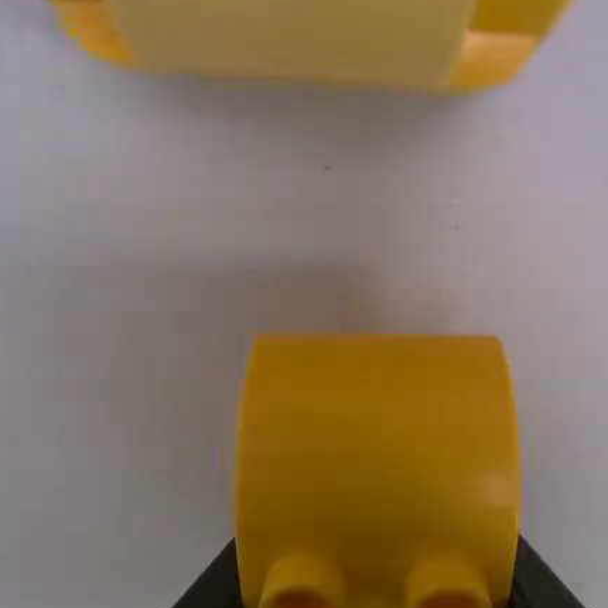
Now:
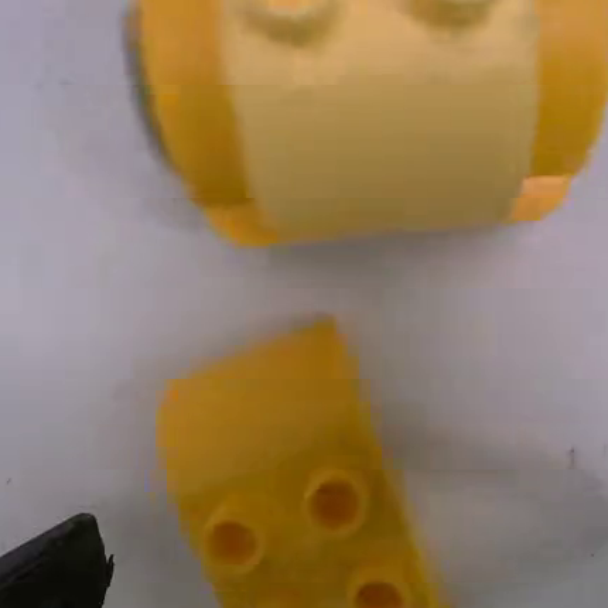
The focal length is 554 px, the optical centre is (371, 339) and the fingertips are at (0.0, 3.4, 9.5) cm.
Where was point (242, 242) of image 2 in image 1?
[95, 53]
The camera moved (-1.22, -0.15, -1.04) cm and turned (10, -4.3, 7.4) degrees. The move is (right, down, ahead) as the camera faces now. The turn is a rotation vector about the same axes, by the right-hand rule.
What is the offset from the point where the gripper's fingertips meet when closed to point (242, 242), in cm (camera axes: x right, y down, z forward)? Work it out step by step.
In image 1: (95, 53)
Lens distortion: small
Corrected for the turn = (95, 53) rotated by (-10, 4.3, -7.4) degrees = (136, 204)
Disparity in x = 136 - 242 = -106 px
Pixels from centre = 136 - 371 = -235 px
Depth = (focal length * move right - pixels from centre * move ahead) / disparity = (554 * (-1.22) - (-235) * (-1.04)) / (-106) = (-675.88 - 244.4) / (-106) = -920.28 / (-106) = 8.7 cm
Right of the camera = (x - centre x) * depth / focal length = (242 - 371) * 8.7 / 554 = -2.0 cm
Down from the camera = (y - centre y) * depth / focal length = (242 - 339) * 8.7 / 554 = -1.5 cm
Offset = (right, down, depth) - fingertips = (-2.0, -1.5, 8.7) - (0.0, 3.4, 9.5) = (-2.0, -4.9, -0.8) cm
Between the fingers? no
